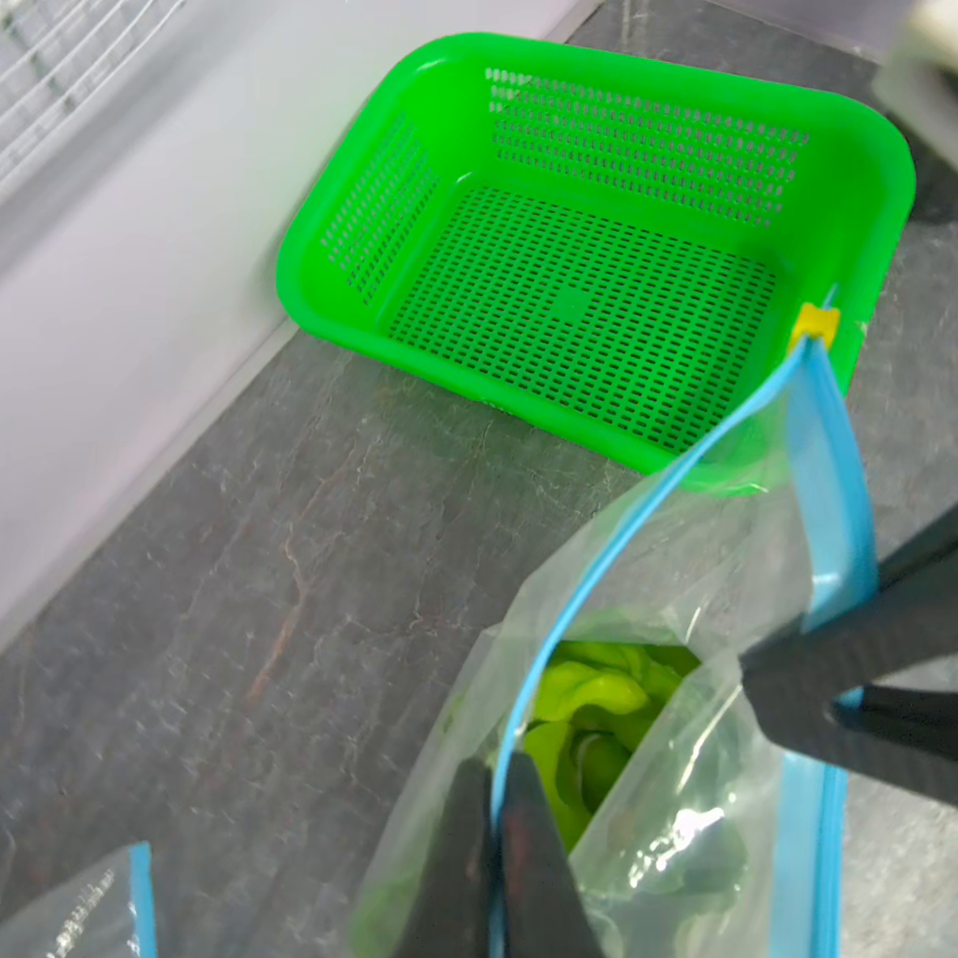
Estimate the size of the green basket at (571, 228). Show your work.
Actual span ~ 37.2 cm
Edges: (341, 145), (864, 326)
Apparent span = sqrt((864 - 341)**2 + (326 - 145)**2) = 553 px
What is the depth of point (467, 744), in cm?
31.2
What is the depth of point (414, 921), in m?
0.062
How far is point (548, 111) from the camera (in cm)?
43.3
